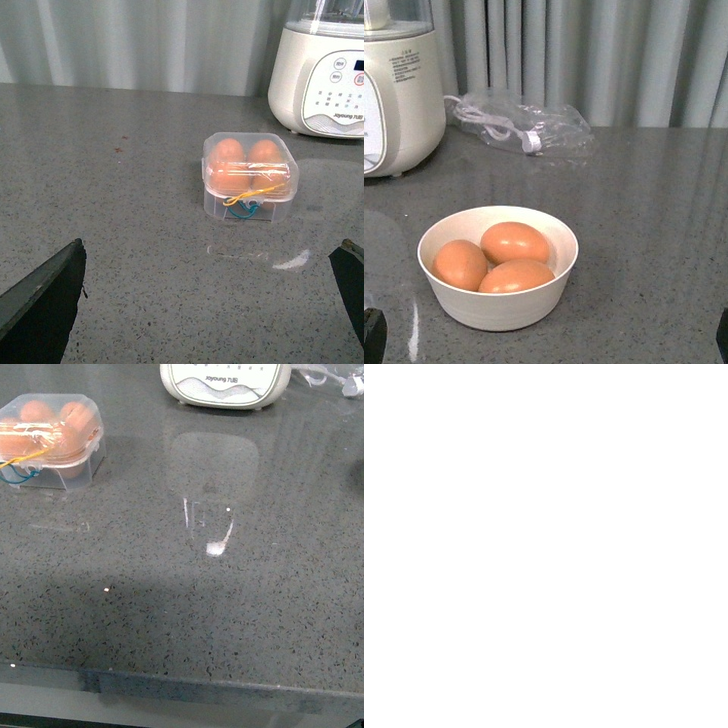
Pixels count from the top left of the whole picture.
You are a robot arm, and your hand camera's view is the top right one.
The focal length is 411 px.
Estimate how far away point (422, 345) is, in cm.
28.4
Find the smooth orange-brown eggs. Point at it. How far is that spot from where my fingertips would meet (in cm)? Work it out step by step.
Where the fingertips would meet: at (543, 320), depth ≈ 10.0 cm
Smooth orange-brown eggs: at (514, 242), depth ≈ 32.4 cm
Forward = object depth − fingertip depth = 32.4 − 10.0 = 22.4 cm
Right of the fingertips ≈ -0.5 cm
Down from the fingertips ≈ -1.2 cm
Distance = √(forward² + right² + down²) = √(22.4² + (-0.5)² + (-1.2)²) = 22.4 cm
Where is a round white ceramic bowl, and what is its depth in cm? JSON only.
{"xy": [499, 306], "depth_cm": 27.1}
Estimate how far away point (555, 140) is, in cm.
59.4
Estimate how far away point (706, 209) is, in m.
0.452
